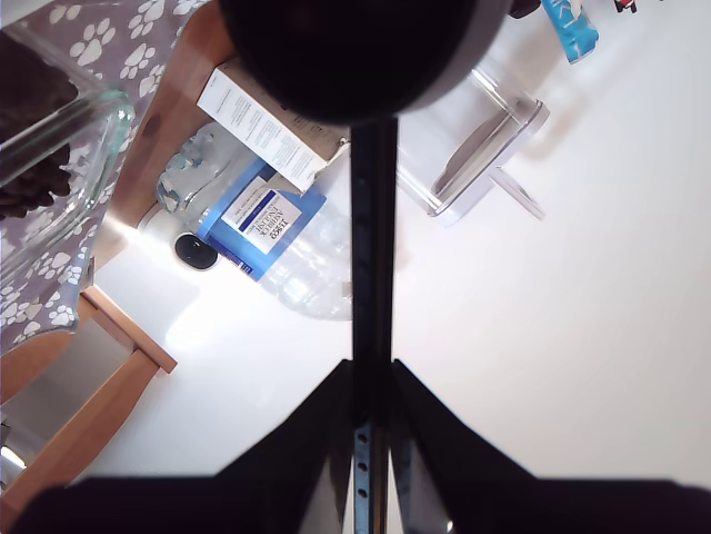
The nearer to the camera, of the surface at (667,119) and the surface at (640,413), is the surface at (667,119).
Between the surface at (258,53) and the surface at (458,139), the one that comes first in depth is the surface at (258,53).
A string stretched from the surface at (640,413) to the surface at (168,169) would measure thirty inches.
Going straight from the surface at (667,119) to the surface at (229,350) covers twenty-nine inches.
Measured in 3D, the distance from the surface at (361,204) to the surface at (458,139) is twenty-one inches.
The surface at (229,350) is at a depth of thirty-five inches.
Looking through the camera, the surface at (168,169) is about twenty-four inches away.
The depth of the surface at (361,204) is four inches.
